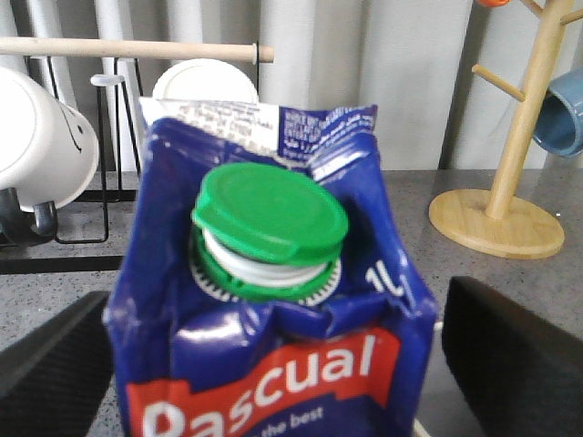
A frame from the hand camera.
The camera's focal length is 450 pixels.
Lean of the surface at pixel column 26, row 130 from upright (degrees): 35°
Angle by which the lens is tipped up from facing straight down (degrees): 60°
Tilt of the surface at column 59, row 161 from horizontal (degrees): 75°
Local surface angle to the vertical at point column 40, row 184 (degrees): 34°
